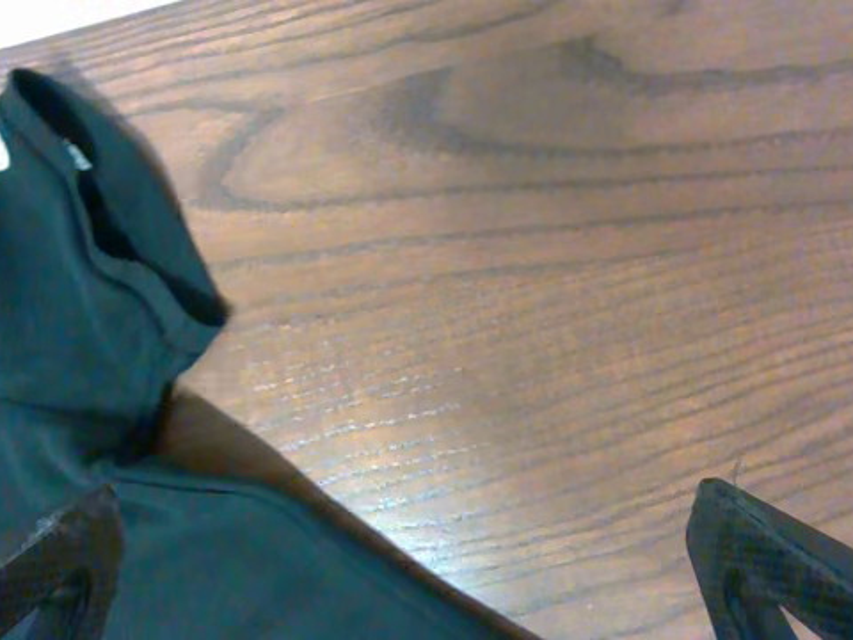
### For this image, determine the depth of the black fabric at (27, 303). In cm, please. Reply in plain English.
It's about 26.4 centimetres away.

